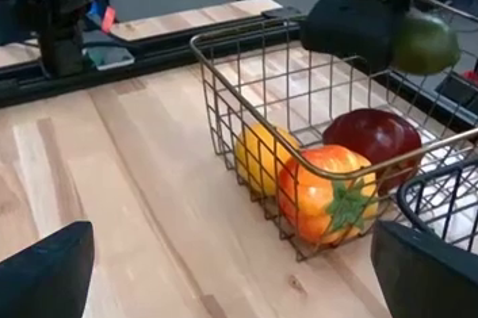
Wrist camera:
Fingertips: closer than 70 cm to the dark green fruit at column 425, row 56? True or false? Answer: true
